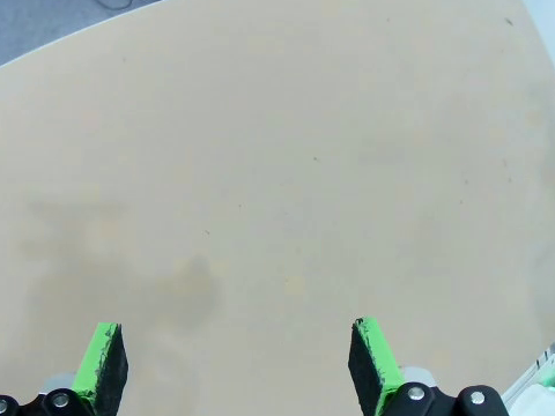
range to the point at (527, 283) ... 48.2 centimetres
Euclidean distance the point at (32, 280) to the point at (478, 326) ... 47.9 centimetres
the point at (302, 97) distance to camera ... 39.7 centimetres
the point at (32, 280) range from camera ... 31.8 centimetres
